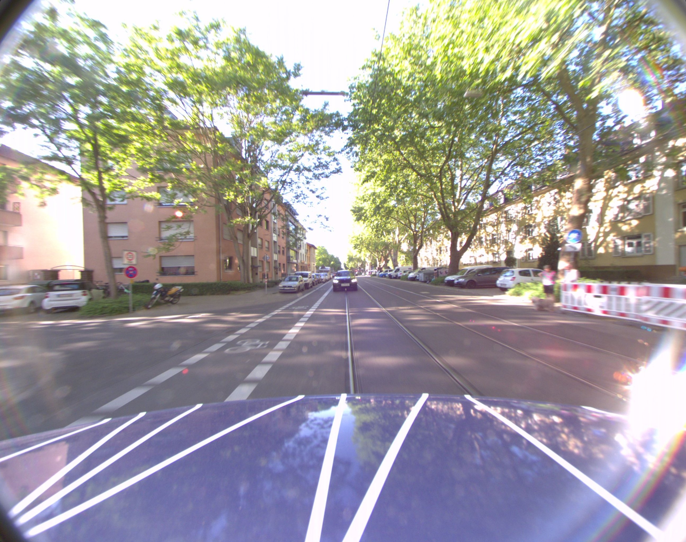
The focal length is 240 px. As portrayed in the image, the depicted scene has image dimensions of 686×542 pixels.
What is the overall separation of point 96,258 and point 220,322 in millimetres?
19687

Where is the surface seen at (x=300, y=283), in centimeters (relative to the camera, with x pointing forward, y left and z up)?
(2002, 367, -79)

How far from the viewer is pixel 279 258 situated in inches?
1487

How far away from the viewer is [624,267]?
1966 centimetres

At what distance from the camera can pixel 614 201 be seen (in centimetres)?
2026

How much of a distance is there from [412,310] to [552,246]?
22.1 m

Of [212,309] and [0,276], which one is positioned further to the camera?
[0,276]

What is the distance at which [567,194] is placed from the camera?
24.5m

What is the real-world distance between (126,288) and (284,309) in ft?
46.0

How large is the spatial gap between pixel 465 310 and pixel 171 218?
1830 cm

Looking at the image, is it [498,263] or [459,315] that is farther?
[498,263]

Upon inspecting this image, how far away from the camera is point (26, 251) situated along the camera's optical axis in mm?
20925

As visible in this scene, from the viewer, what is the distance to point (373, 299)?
13.6m

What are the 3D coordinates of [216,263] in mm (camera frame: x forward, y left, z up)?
(19820, 10554, 854)

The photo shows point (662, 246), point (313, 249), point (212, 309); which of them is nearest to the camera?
point (212, 309)

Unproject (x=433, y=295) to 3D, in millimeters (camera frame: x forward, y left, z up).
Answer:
(14744, -5458, -1341)

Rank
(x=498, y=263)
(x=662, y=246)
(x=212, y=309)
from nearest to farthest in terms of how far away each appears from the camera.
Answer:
(x=212, y=309)
(x=662, y=246)
(x=498, y=263)

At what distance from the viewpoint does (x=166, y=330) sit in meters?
7.51

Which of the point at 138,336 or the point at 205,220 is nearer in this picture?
the point at 138,336

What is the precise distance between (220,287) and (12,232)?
66.3ft

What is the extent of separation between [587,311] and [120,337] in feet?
44.8

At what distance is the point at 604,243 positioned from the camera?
69.3 feet

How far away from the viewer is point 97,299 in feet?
44.4
